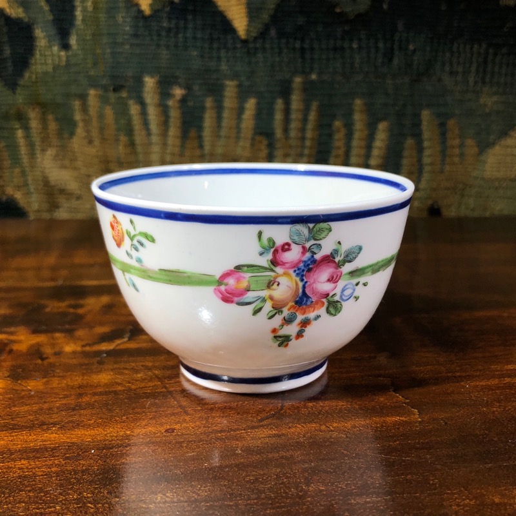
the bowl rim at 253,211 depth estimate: 19.8 centimeters
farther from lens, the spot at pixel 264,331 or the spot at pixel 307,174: the spot at pixel 307,174
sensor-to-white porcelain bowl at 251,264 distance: 20.5 centimeters
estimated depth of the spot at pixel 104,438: 21.4 centimeters
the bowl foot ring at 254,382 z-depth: 23.3 centimeters
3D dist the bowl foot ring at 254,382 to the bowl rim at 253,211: 5.8 centimeters
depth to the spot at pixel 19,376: 24.6 centimeters
